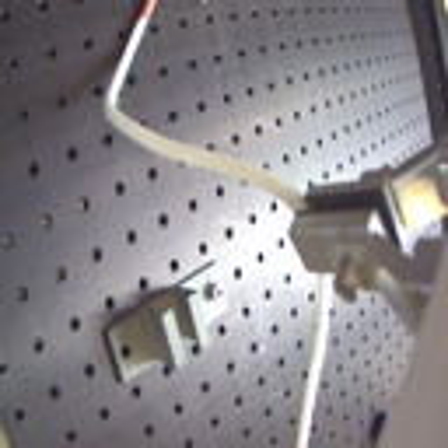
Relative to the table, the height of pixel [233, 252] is 0.0 cm.
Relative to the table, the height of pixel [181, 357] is 3.0 cm.
